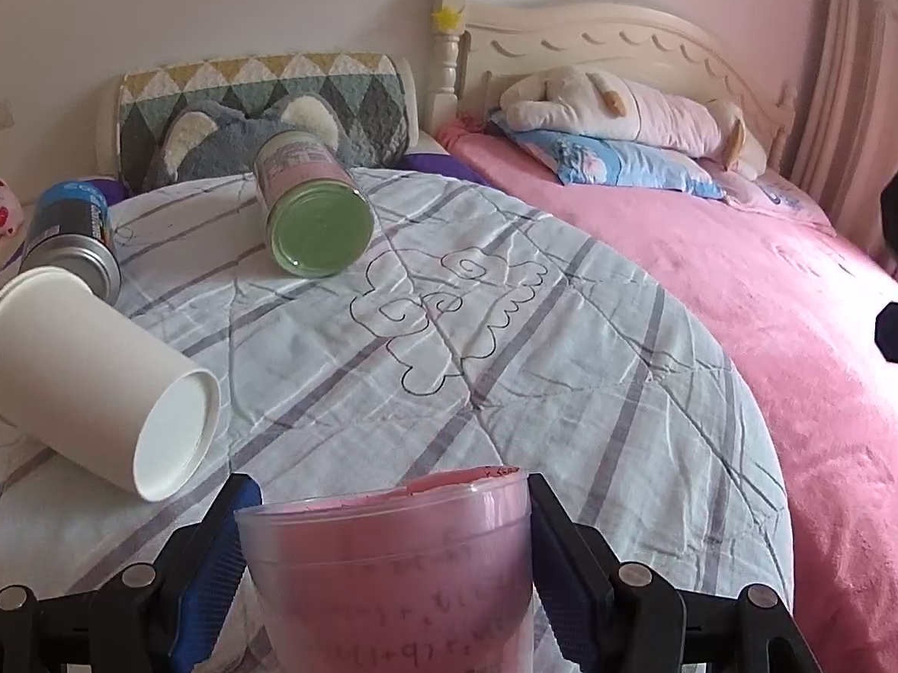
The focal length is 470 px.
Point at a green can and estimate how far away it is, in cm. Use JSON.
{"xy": [319, 221], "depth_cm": 26.4}
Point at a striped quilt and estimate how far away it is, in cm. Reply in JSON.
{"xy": [484, 334], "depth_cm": 24.3}
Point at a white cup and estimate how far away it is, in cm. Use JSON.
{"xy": [60, 365], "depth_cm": 13.6}
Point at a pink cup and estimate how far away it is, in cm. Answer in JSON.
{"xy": [395, 599], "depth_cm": 7.4}
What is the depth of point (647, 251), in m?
0.692
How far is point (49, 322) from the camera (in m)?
0.142
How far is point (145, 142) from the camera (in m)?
0.846
